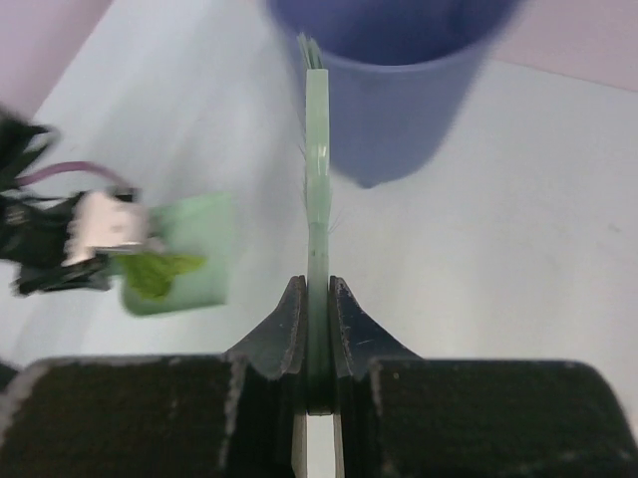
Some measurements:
**Between the surface at (355, 228) and the surface at (370, 140), what's the distance in centimetres? Digits only.**
15.2

**Compare the surface at (355, 228) with the surface at (370, 140): which one is closer to the camera?**
surface at (370, 140)

**Looking at this photo, what's the depth of the surface at (35, 324) in centimetres? Digits only.**
54.9

**What distance separates the surface at (141, 122) from the camera in centimetres? Digits only.**
64.1

**Give me the depth of the surface at (391, 286). In centimetres, please. Digits only.**
52.6

**77 cm: is the surface at (360, 17) farther than that from the camera?**
no

**What's the depth of the surface at (80, 315) in this frame in centimetres? Digits only.**
54.8

**Any idea how far the surface at (80, 315) is from the surface at (360, 17) in centimetres? Digits only.**
56.4

